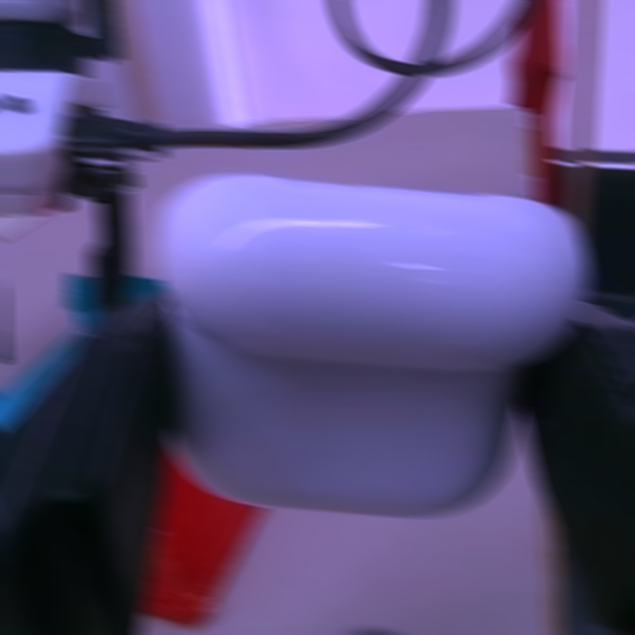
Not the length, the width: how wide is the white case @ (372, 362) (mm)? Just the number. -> 45
